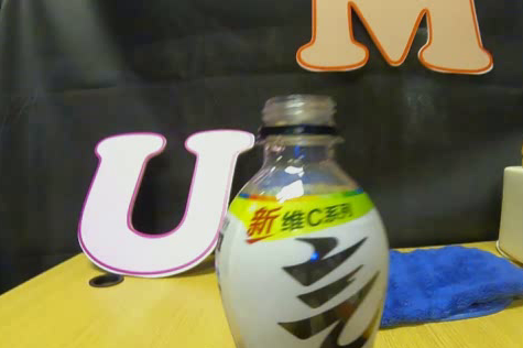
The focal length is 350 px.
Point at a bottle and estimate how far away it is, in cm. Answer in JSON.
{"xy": [303, 239], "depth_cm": 9.7}
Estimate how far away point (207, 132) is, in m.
0.548
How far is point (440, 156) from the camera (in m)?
0.571
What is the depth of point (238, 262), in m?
0.102
